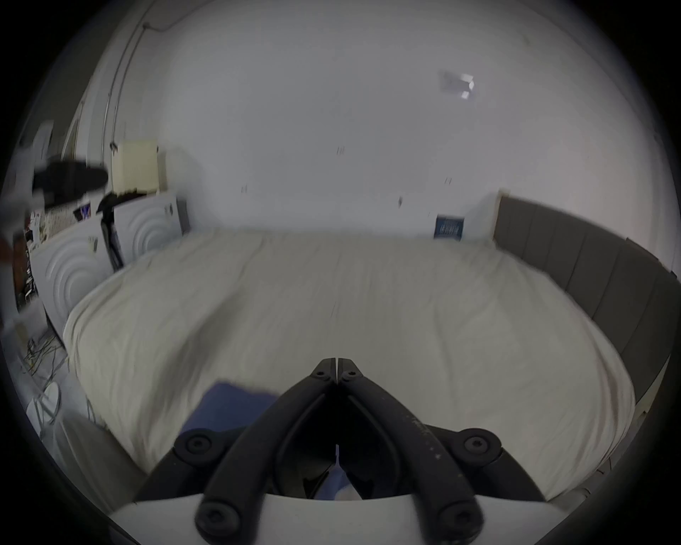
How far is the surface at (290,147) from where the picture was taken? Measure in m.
approximately 0.987 m
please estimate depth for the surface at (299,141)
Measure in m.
approximately 0.965 m
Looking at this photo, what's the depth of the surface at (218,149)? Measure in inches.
approximately 40.5 in
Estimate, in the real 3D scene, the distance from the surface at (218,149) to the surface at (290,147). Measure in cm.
approximately 55.0 cm
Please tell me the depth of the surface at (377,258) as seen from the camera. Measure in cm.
approximately 71.1 cm
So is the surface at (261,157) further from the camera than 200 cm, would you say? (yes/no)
no
